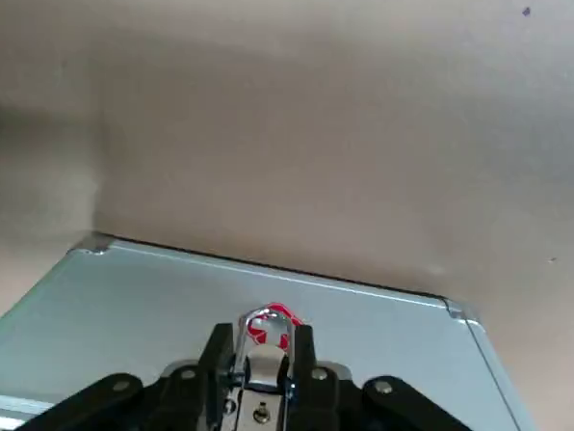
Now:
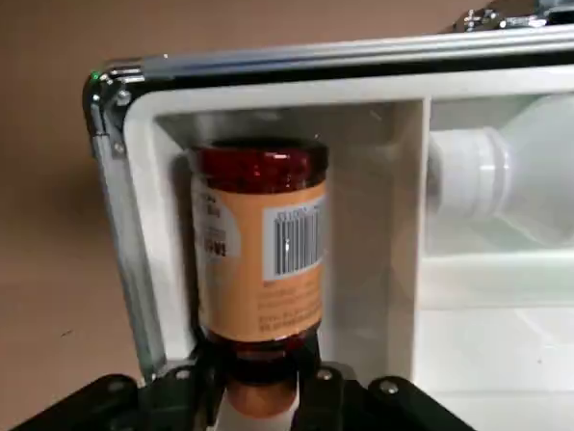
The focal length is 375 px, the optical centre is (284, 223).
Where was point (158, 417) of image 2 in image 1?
on the gripper
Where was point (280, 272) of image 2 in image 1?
out of view
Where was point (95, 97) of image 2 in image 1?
moved
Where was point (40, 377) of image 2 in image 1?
out of view
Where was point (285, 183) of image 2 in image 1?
out of view
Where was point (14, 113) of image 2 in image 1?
out of view
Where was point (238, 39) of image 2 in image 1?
[124, 199]
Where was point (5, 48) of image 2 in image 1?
out of view
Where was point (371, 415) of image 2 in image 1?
on the gripper
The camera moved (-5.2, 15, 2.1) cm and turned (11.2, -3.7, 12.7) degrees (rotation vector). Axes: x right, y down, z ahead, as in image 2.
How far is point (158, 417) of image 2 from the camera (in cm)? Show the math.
Match in image 1: it moves with the camera, so can't triangulate
Depth by eye: about 8.3 cm
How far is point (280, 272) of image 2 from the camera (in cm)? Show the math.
Match in image 1: out of view, so can't triangulate
Depth by eye: about 11.1 cm
